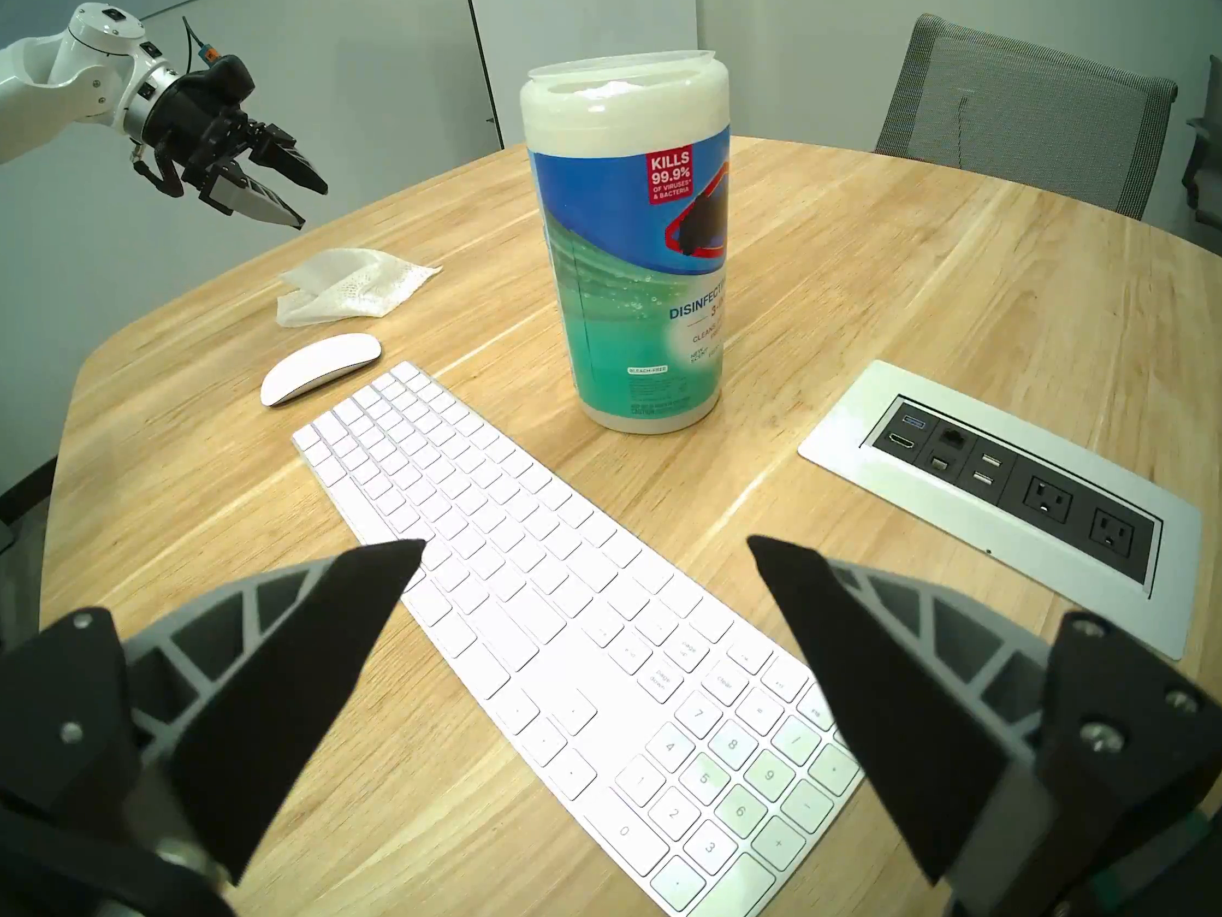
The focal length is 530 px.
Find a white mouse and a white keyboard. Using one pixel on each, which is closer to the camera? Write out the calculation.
White mouse: at (332, 357), depth ≈ 46.3 cm
White keyboard: at (671, 726), depth ≈ 21.9 cm
Comparison: 21.9 < 46.3
Closer: white keyboard
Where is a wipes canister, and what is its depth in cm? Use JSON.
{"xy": [628, 131], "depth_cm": 23.0}
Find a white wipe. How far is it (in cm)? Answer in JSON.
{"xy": [342, 282], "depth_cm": 56.8}
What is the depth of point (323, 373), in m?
0.446
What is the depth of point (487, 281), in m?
0.558
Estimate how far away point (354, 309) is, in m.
0.546
